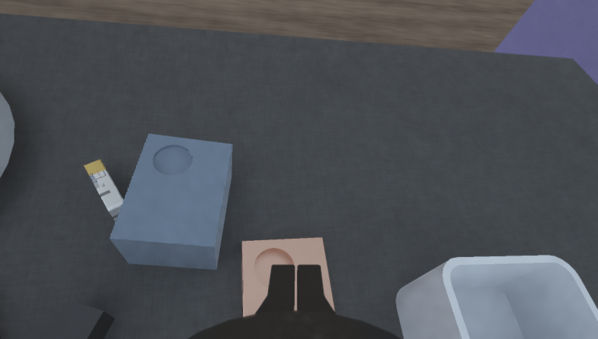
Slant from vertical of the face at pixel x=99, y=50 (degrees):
90
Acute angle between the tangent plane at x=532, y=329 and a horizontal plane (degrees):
90
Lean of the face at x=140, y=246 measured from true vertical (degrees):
0
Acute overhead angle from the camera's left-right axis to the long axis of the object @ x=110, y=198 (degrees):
51
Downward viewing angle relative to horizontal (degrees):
54
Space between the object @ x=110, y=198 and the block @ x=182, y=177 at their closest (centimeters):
1
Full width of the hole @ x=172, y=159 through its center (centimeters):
3
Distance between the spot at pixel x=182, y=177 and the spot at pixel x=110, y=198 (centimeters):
7
